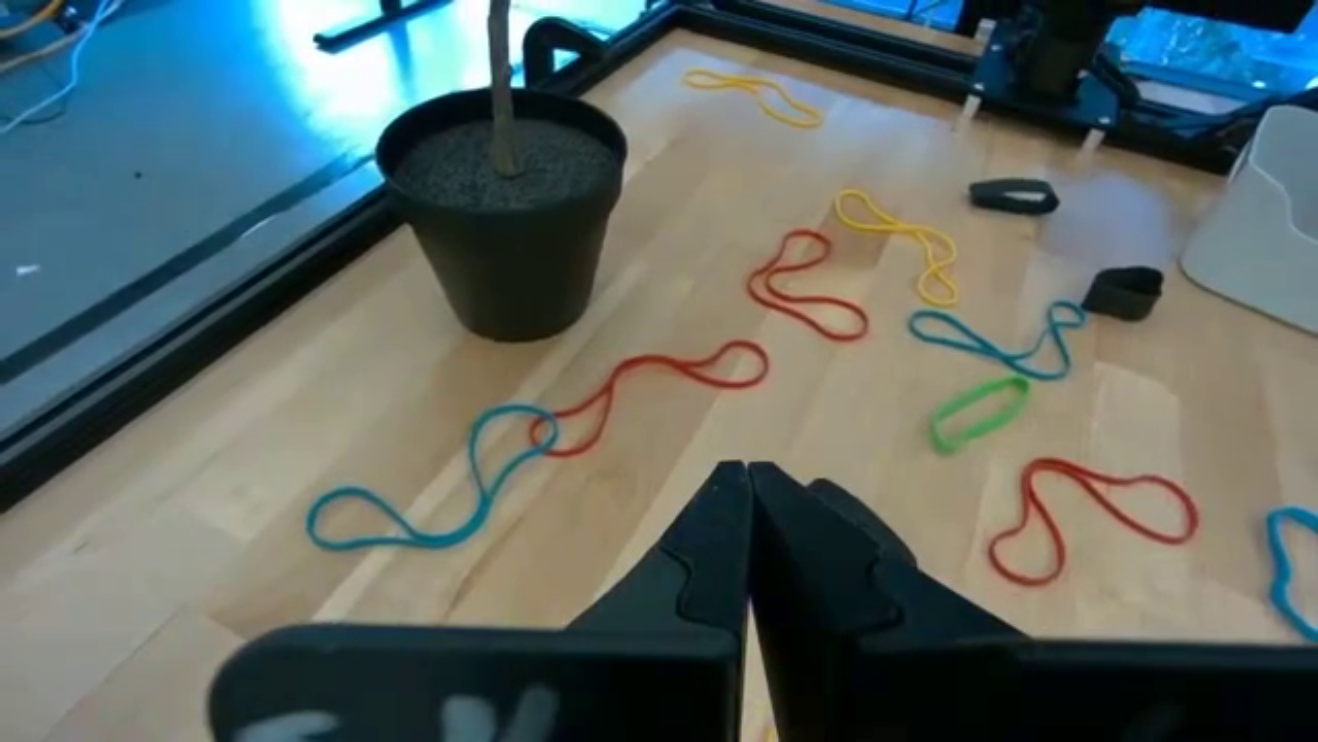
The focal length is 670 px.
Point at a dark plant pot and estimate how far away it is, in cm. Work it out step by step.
Position in the image: (515, 256)
Opposite edges: (391, 197), (605, 228)
Apparent size = √((605 − 391)² + (228 − 197)²) = 216 px
True size ≈ 10.0 cm
Depth = focal length × true size / apparent size = 670 × 10.0 / 216 = 31.0 cm
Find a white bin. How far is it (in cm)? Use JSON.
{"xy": [1251, 250], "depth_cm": 42.1}
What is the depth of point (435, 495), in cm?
30.4
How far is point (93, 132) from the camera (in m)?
2.041
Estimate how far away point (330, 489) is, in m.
0.302
